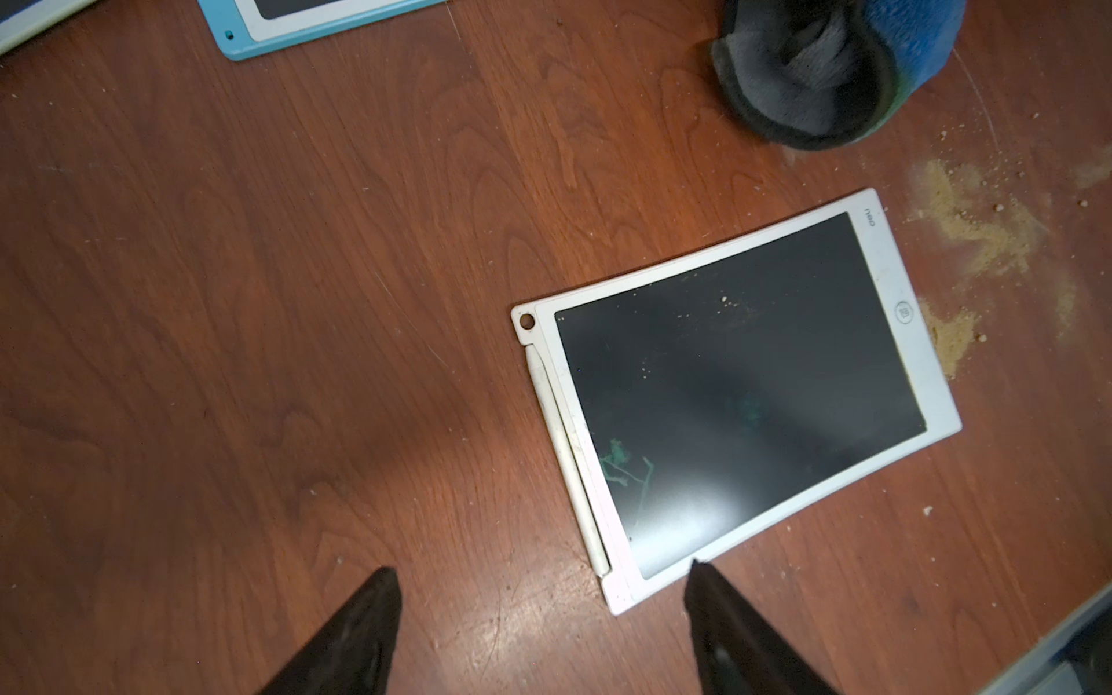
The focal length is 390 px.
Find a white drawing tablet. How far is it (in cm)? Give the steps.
Position in the image: (736, 398)
Edge pixels: (689, 255), (786, 517)
Size in the image = √((786 - 689)² + (517 - 255)²) = 279 px
Actual size ≈ 15.2 cm
Depth = focal length · actual size / size in the image = 390 · 15.2 / 279 = 21.2 cm
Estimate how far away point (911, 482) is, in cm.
24.1
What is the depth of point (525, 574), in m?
0.198
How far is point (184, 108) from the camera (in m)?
0.191
